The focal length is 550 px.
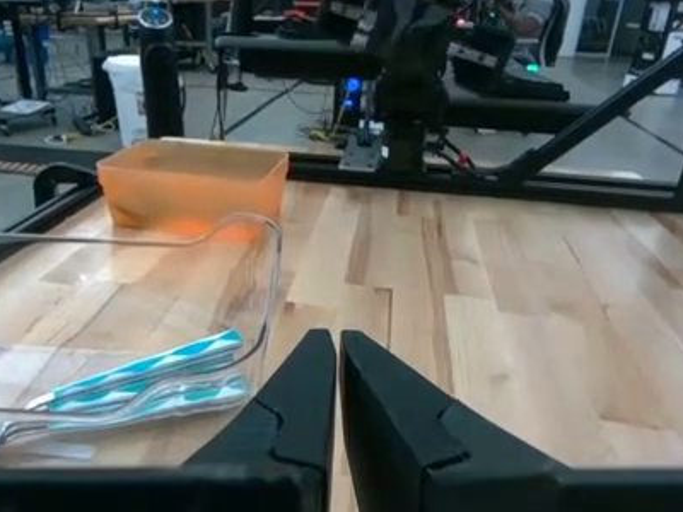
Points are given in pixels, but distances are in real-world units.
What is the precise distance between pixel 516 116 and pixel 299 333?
0.808 meters

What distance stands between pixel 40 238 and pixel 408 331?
377mm

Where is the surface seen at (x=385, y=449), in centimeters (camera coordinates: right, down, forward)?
(0.6, 2.6, 7.5)

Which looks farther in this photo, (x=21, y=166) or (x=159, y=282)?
(x=21, y=166)

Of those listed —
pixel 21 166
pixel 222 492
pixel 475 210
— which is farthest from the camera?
pixel 21 166

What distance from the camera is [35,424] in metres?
0.291

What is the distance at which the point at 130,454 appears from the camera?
0.298 metres

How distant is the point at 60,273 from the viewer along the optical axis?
475 millimetres

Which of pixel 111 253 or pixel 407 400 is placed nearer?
pixel 407 400

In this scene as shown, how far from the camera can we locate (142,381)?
12.71 inches

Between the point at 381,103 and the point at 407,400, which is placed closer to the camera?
the point at 407,400

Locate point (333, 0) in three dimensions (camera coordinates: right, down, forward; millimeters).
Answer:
(-9, -250, 541)

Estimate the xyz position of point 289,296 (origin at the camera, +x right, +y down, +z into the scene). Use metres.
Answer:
(-0.046, 0.034, 0.471)

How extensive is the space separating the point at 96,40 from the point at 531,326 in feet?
16.574

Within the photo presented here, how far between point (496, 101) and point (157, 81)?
4.531 ft

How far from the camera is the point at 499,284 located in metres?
0.519

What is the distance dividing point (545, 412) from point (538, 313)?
13.2 centimetres

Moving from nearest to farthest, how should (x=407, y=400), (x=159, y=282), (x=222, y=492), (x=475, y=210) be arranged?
(x=222, y=492)
(x=407, y=400)
(x=159, y=282)
(x=475, y=210)

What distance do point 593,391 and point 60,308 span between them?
0.399 meters

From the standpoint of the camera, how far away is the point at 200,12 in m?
5.056

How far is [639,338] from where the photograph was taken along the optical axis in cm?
45.1

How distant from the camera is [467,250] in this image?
583mm

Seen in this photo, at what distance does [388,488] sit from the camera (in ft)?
0.242
